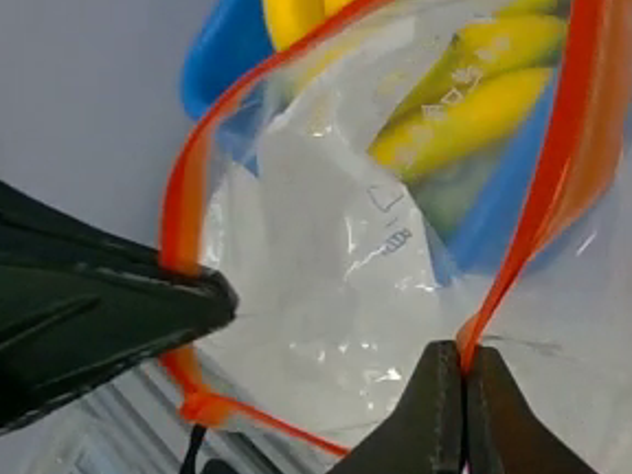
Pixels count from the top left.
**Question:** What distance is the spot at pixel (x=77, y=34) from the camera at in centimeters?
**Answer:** ~71.3 cm

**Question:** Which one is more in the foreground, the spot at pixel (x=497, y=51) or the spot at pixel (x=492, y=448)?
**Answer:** The spot at pixel (x=492, y=448)

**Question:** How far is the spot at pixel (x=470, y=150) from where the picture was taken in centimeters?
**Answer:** ~45.8 cm

